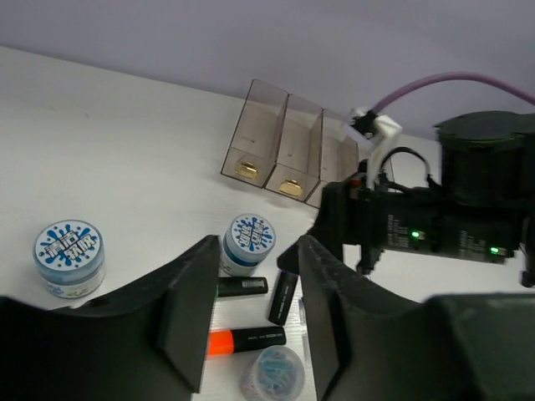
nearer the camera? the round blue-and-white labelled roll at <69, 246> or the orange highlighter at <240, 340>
round blue-and-white labelled roll

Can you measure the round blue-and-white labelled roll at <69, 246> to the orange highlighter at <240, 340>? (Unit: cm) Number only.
21.7

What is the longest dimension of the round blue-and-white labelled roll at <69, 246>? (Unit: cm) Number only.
8.6

